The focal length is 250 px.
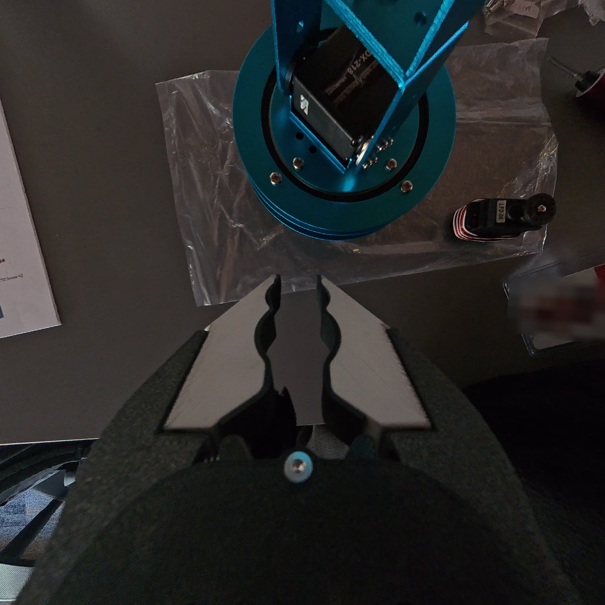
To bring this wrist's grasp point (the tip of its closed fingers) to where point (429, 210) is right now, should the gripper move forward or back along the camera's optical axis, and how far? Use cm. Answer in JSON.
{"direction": "forward", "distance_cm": 6.1}

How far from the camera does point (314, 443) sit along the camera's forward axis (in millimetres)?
220

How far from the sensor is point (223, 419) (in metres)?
0.064

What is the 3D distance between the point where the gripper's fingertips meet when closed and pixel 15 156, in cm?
25.4

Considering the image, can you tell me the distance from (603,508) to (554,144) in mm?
257

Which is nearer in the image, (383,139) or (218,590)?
(218,590)

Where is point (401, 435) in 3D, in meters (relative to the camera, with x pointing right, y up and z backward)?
(0.024, -0.032, -0.061)

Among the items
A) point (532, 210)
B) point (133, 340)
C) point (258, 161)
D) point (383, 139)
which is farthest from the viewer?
point (133, 340)

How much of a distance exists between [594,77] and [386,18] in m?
0.265

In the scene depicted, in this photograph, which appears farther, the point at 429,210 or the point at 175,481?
the point at 429,210

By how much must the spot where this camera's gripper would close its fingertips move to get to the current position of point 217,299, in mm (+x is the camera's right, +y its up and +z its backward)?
(-71, -12, -60)

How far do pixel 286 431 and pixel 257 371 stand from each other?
16.8 cm

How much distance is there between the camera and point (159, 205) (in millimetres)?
207

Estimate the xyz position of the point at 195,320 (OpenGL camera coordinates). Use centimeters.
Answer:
(-9.0, -1.5, -21.3)

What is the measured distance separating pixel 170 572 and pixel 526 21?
378 millimetres

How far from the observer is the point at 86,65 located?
0.656 feet

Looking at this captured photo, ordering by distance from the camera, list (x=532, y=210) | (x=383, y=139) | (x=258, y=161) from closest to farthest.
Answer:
(x=383, y=139), (x=258, y=161), (x=532, y=210)

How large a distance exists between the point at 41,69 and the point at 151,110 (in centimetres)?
8.9

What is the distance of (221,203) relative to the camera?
0.208 metres

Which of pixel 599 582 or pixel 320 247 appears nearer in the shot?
pixel 599 582

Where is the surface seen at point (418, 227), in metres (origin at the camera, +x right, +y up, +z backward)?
(0.098, 0.063, -0.214)

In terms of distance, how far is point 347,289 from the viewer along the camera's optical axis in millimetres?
216

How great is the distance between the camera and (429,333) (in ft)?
0.719

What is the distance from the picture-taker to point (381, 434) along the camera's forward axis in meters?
0.063

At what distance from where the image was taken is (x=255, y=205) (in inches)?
8.24

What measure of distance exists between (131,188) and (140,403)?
20.6 cm

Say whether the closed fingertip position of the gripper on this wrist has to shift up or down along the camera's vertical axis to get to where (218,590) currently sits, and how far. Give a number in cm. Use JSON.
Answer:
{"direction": "down", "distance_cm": 5.7}
